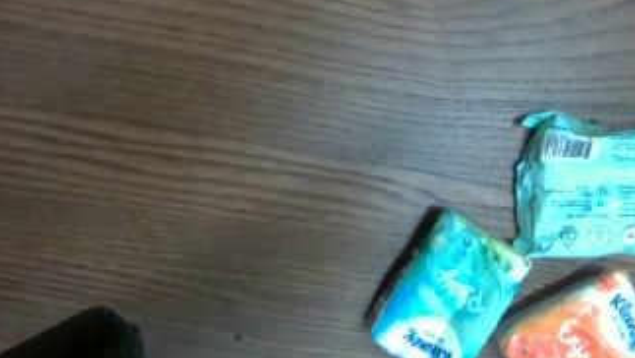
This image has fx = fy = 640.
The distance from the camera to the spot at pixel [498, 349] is 34.1 cm.
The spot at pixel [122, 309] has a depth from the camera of 34.2 cm.
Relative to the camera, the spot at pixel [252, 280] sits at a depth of 34.0 cm.
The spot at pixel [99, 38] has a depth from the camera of 33.4 cm.
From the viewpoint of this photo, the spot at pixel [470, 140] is 33.4 cm away.
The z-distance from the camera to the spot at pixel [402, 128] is 33.5 cm.
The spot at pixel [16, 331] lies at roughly 34.3 cm from the camera.
